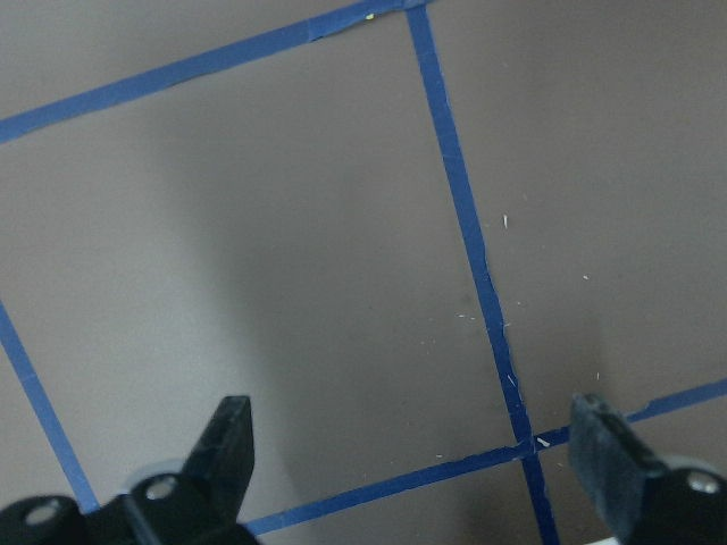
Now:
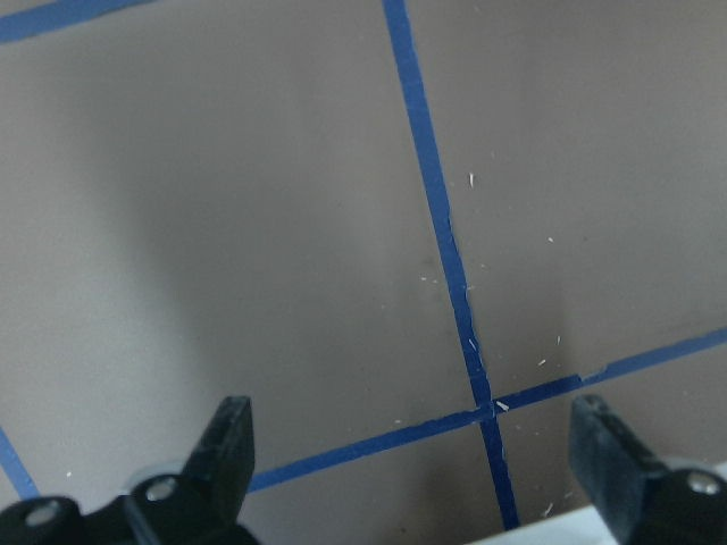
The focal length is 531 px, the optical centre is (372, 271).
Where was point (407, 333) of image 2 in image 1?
[446, 368]
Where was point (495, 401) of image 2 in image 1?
[536, 437]
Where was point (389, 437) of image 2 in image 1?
[430, 471]
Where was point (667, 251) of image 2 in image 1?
[705, 287]
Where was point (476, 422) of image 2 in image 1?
[517, 459]
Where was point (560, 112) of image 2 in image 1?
[589, 157]
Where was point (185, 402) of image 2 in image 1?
hidden
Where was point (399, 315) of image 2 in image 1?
[438, 350]
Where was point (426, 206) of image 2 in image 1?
[463, 246]
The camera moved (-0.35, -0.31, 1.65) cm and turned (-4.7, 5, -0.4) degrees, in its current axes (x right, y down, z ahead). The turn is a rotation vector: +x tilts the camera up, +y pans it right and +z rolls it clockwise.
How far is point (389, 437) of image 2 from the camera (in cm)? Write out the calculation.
Same point in image 1: (430, 471)
Lens distortion: small
With the camera's turn undone = (430, 471) rotated by (4.7, -5, 0.4) degrees = (381, 422)
Disparity in y = 422 − 437 = -15 px
Pixels from centre = 422 − 271 = 151 px
Depth = (focal length × move down − pixels from centre × move ahead) / disparity = (531 × (-0.31) − 151 × 1.65) / (-15) = (-164.61 − 249.15) / (-15) = -413.76 / (-15) = 27.6 cm
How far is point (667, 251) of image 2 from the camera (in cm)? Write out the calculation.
Same point in image 1: (705, 287)
Lens distortion: small
With the camera's turn undone = (705, 287) rotated by (4.7, -5, 0.4) degrees = (644, 246)
Disparity in x = 644 − 667 = -23 px
Pixels from centre = 644 − 372 = 272 px
Depth = (focal length × move right − pixels from centre × move ahead) / disparity = (531 × (-0.35) − 272 × 1.65) / (-23) = (-185.85 − 448.8) / (-23) = -634.65 / (-23) = 27.6 cm
